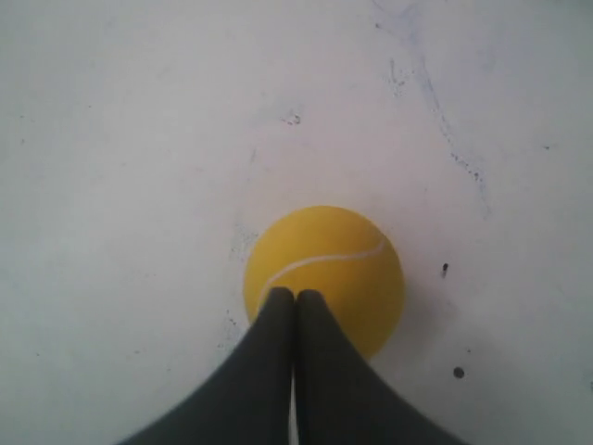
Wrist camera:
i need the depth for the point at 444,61 About 202 millimeters from the camera.
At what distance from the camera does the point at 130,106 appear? 222 millimeters, roughly.
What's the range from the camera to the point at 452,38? Its depth is about 202 millimeters.
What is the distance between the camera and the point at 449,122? Around 199 millimeters.
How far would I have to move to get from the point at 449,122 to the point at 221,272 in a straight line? Best guess: 120 millimeters.
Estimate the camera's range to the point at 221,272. That's 207 millimeters.
